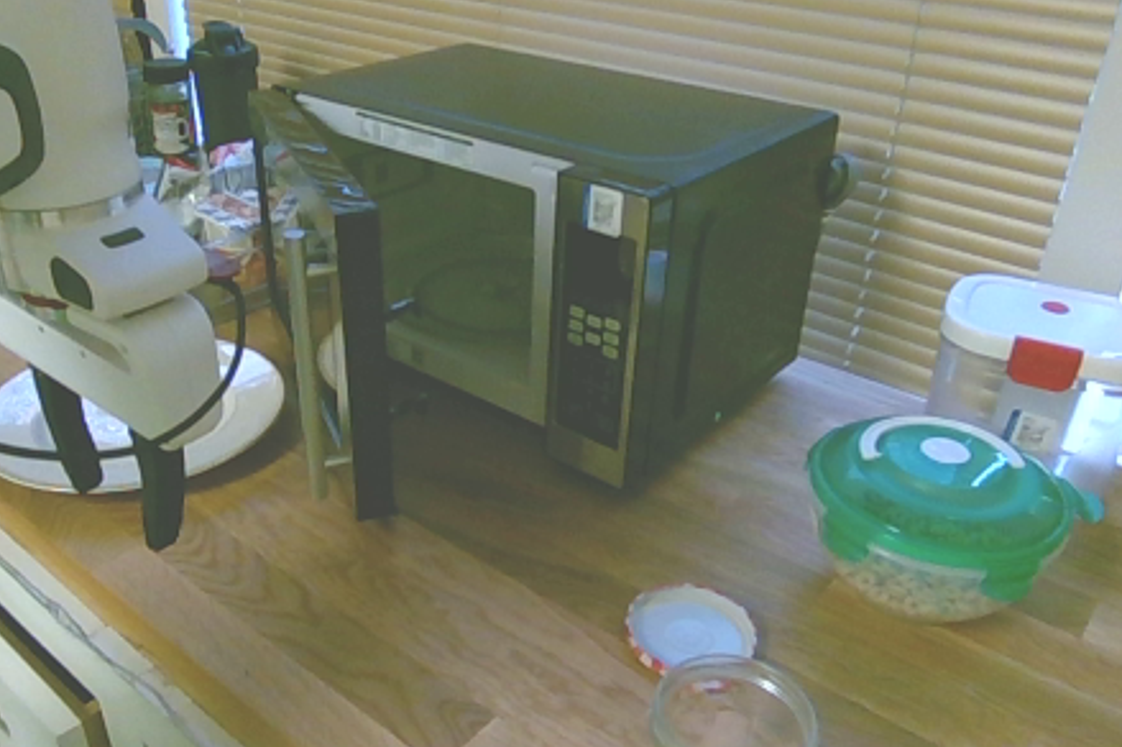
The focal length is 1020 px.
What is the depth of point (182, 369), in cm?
52.0
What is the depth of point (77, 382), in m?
0.576
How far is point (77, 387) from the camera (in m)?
0.579
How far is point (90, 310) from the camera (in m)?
0.499
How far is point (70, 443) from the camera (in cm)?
64.6
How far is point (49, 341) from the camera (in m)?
0.582
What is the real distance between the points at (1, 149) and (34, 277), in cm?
8.1
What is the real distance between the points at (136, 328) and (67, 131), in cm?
9.9
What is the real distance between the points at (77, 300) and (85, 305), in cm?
0.7
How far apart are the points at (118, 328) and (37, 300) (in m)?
0.073
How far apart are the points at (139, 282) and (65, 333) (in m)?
0.096
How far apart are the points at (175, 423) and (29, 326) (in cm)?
13.6
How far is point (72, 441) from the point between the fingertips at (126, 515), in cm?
5.8
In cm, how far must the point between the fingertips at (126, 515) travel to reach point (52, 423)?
7.4
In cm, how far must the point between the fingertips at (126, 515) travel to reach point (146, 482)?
8.0
